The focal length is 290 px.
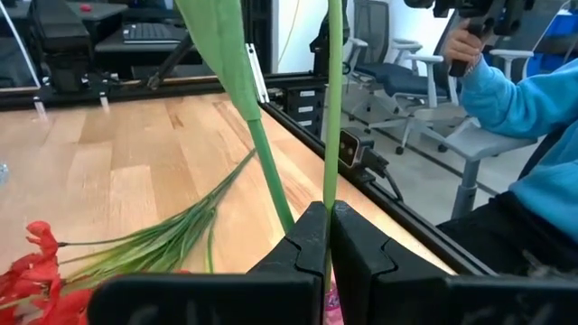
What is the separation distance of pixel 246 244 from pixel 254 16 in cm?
347.2

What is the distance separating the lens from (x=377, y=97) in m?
2.941

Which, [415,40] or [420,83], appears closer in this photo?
[420,83]

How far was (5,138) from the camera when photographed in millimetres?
448

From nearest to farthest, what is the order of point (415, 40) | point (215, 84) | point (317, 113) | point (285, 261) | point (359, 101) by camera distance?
point (285, 261) → point (215, 84) → point (317, 113) → point (415, 40) → point (359, 101)

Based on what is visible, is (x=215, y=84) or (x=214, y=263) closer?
(x=214, y=263)

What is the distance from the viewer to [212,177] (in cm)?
38.5

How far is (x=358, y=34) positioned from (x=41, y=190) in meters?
3.086

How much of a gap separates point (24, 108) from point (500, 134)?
1023 millimetres

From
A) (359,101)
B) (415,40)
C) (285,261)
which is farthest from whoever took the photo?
(359,101)

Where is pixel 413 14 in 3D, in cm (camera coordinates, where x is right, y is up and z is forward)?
(115.9, 143.7, 276.5)

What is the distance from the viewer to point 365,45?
2.758 m

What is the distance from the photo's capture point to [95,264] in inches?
9.90

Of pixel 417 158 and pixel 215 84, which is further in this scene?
pixel 417 158

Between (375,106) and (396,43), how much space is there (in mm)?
621

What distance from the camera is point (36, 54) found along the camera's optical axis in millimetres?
552

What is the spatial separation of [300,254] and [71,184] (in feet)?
1.293

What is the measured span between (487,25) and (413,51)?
2.316m

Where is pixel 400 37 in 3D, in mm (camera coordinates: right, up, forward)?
(1081, 1271, 2884)

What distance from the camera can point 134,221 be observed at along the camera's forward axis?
0.994 ft

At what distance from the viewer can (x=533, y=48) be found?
1.964 metres

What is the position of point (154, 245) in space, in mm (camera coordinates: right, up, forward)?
(-125, -73, 265)

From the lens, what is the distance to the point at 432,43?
2693 millimetres
